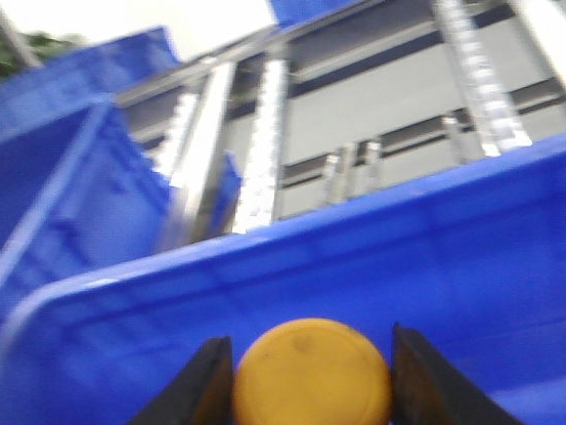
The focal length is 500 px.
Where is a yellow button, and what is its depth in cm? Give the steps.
Position in the image: (312, 395)
Edges: (232, 405), (391, 405)
Apparent size = 391 - 232 = 159 px
True size ≈ 3.4 cm
Depth = focal length × true size / apparent size = 500 × 3.4 / 159 = 10.7 cm
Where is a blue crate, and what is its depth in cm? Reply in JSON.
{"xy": [407, 266], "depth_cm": 30.9}
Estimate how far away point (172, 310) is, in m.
0.34
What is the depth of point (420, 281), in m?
0.32
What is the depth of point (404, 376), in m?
0.10
